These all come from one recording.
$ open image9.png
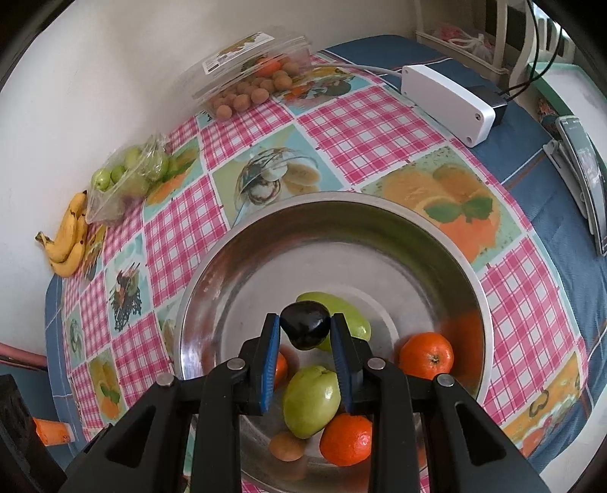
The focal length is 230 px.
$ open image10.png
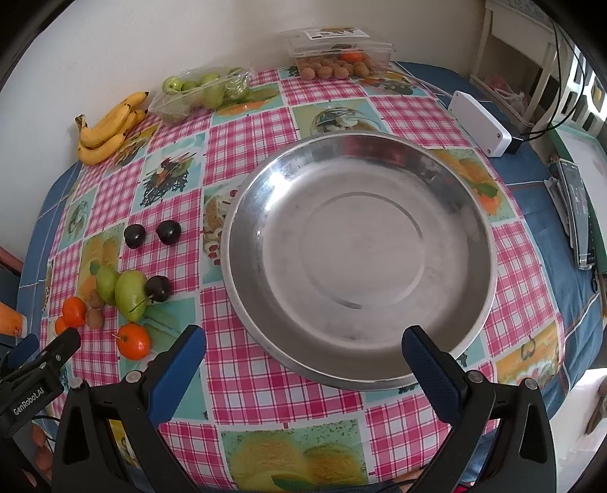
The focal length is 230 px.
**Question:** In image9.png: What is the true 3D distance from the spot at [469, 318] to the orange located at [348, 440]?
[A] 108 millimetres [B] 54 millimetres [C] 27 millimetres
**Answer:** A

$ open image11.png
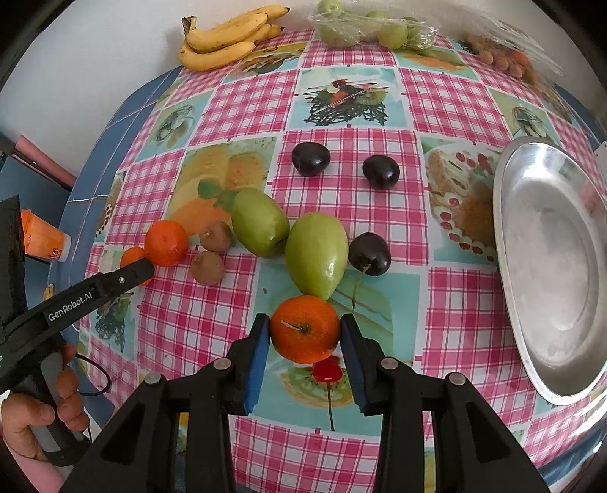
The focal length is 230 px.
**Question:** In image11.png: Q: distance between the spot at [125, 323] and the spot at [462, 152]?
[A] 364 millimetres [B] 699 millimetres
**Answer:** A

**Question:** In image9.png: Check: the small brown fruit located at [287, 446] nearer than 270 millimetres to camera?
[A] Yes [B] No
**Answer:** A

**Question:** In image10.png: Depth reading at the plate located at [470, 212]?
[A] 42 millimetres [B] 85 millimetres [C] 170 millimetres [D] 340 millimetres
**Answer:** C

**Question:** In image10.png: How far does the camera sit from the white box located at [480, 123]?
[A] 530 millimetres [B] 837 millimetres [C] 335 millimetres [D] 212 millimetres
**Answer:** D

